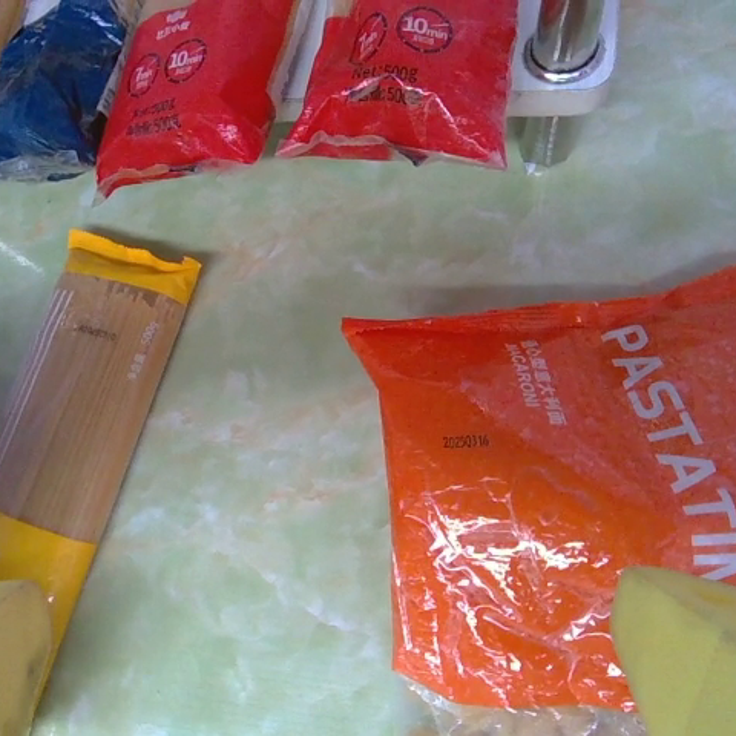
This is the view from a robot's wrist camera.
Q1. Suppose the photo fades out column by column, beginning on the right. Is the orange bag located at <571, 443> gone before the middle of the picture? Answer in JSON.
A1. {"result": "yes"}

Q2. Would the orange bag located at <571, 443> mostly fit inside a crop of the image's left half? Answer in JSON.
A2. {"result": "no"}

